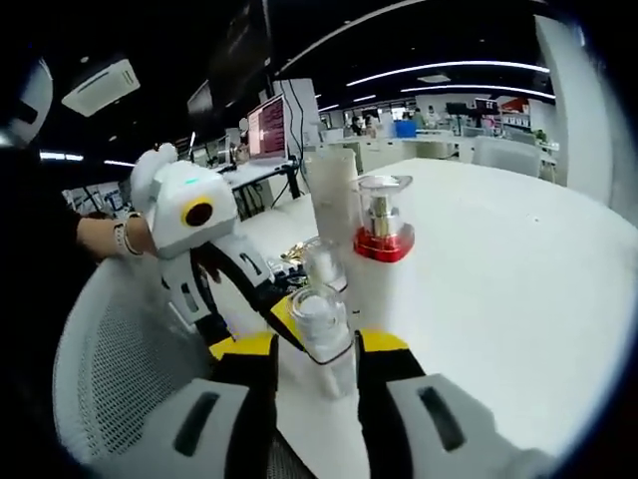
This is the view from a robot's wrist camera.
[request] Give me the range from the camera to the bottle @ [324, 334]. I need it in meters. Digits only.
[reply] 0.114
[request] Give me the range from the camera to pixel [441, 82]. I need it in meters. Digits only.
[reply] 3.480
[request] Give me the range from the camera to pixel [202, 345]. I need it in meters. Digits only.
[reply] 0.226
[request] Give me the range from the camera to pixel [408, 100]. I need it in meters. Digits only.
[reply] 4.413
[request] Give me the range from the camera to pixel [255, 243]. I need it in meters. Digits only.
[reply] 0.467
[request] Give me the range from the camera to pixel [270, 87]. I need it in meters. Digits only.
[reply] 0.643
